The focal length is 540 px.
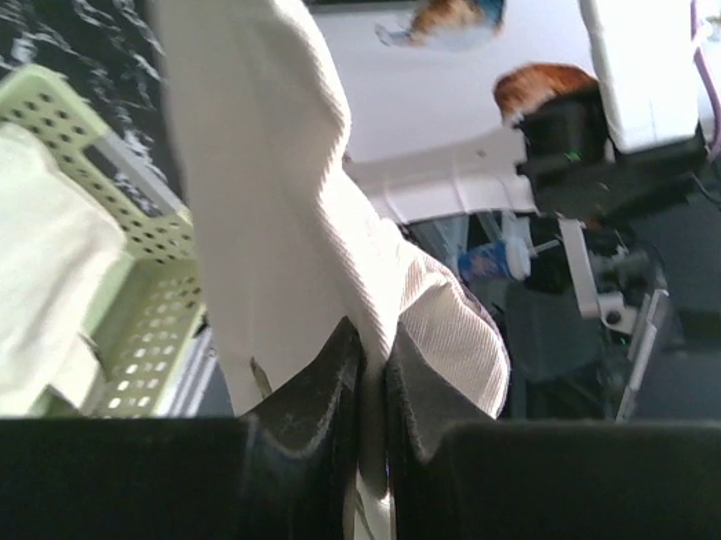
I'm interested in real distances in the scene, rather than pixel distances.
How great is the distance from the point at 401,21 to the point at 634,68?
0.429 metres

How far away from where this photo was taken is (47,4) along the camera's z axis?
472mm

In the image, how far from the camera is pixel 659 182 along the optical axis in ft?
1.304

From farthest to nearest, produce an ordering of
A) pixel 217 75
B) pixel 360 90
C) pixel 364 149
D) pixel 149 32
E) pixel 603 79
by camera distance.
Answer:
pixel 364 149 → pixel 360 90 → pixel 149 32 → pixel 603 79 → pixel 217 75

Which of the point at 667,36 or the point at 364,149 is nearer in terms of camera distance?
the point at 667,36

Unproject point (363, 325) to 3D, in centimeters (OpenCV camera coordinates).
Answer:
(0.1, 1.2, 11.8)

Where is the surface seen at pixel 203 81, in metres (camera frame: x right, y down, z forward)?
(-0.042, -0.050, 0.143)

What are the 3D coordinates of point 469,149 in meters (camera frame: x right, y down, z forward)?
(0.094, -0.103, 0.460)

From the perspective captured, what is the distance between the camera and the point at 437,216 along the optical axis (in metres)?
0.493

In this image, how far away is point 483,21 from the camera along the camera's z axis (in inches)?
26.41

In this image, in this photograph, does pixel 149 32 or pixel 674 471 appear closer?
pixel 674 471

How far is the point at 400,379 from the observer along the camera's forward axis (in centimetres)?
9.7

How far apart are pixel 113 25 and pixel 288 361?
1.657 ft

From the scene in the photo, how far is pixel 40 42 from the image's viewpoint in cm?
46.0

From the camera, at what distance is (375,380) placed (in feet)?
0.375

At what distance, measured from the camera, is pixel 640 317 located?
0.693 meters

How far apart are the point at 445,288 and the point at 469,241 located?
3.707ft

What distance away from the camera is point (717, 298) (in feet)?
10.354

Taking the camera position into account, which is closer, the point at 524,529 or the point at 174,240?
the point at 524,529

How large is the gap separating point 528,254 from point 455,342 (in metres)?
0.995

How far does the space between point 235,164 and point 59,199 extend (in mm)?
329

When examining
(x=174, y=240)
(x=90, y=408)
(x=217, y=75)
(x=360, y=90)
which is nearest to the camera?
(x=217, y=75)

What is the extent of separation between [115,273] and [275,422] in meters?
0.441
